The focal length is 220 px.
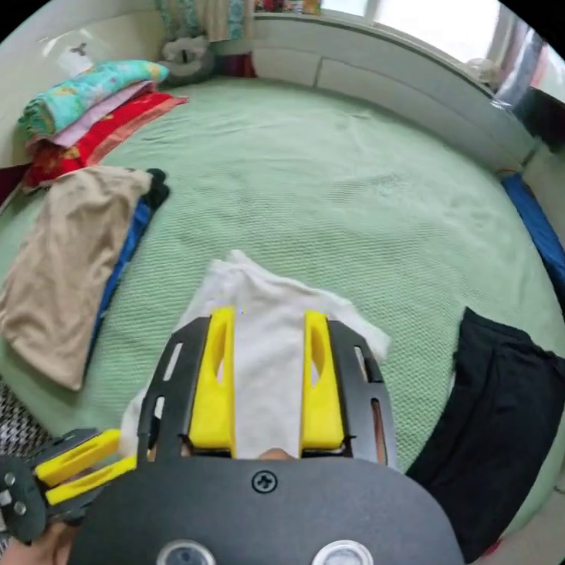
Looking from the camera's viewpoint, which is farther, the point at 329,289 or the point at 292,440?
the point at 329,289

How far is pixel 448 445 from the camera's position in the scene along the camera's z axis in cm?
17.7

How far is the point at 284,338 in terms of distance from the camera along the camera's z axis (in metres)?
0.27

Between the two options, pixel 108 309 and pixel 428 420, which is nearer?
pixel 428 420

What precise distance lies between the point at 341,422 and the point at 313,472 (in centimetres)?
2.3

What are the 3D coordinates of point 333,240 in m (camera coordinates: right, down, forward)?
(0.085, -0.071, 0.356)

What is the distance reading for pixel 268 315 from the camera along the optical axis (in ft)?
0.93

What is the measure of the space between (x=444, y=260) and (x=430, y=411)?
11.58 inches

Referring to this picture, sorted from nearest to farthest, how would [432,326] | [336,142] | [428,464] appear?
[428,464]
[432,326]
[336,142]

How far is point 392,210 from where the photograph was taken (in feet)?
1.39

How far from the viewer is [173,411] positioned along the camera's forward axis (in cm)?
5.8

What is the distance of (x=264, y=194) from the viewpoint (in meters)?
0.40

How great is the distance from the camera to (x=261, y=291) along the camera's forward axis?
11.82 inches

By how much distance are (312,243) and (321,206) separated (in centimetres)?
9.6

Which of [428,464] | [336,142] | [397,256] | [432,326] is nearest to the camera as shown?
[428,464]

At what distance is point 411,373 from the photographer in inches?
9.85

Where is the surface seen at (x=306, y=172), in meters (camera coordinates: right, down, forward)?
(0.053, -0.243, 0.451)

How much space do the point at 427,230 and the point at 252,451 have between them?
51.3 centimetres

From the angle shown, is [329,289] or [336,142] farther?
[336,142]

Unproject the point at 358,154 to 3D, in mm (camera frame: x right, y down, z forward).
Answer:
(212, -363, 541)

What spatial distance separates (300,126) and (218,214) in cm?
47.2

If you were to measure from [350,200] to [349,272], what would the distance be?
0.18m

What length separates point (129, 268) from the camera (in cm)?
29.6
